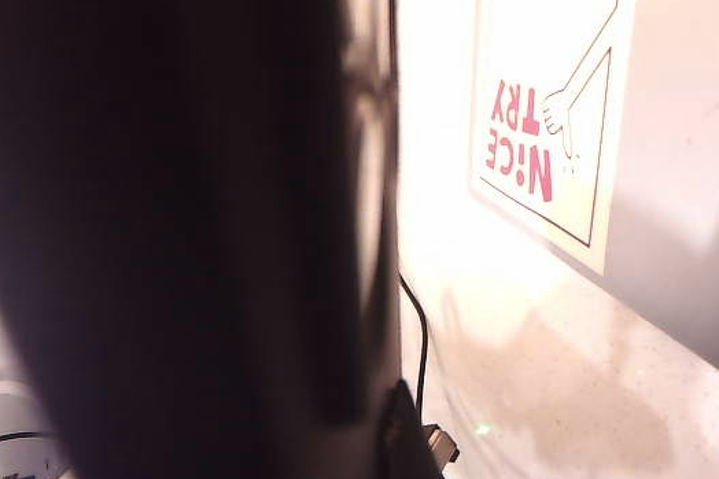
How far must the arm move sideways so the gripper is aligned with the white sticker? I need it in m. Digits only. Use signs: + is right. 0.048
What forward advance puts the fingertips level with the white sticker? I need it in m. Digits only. 0.117
